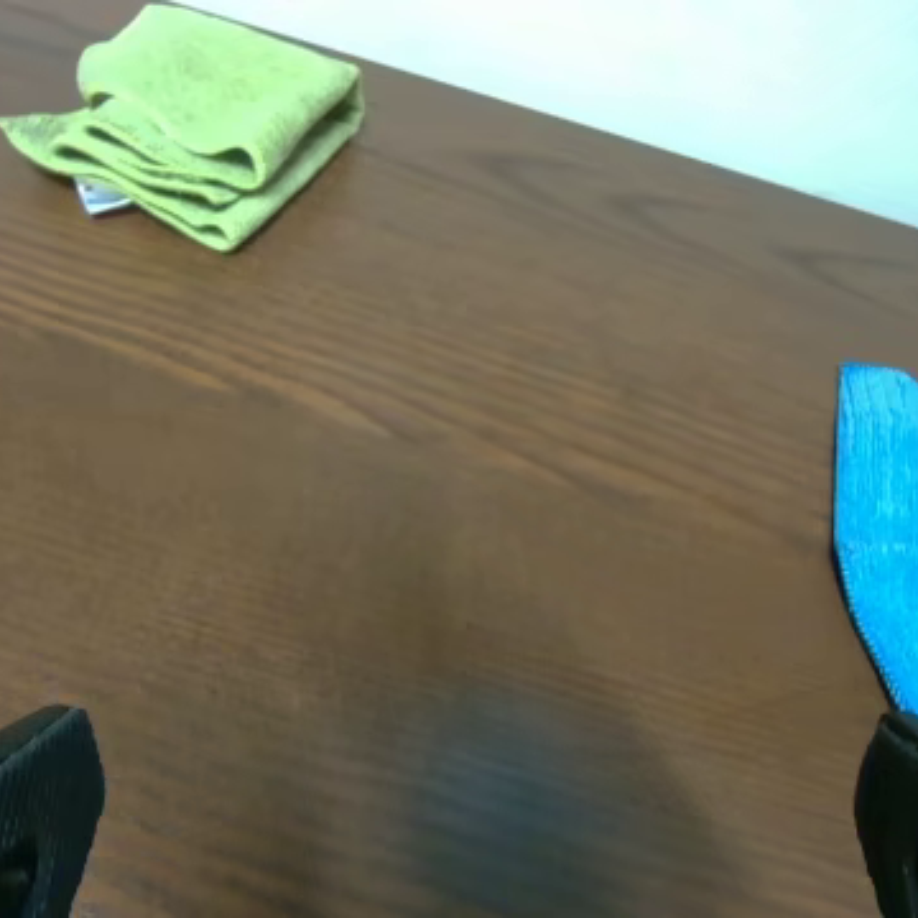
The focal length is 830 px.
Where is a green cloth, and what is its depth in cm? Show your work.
Position in the image: (220, 116)
Edges: (80, 61), (317, 172)
Size in pixels = √((317 - 80)² + (172 - 61)²) = 262 px
Physical size ≈ 12.5 cm
Depth = focal length · physical size / size in pixels = 830 · 12.5 / 262 = 39.6 cm
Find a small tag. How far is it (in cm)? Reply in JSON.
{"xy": [100, 200], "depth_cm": 36.6}
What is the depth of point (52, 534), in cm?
25.4
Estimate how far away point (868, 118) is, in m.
0.56
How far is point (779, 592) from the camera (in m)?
0.31
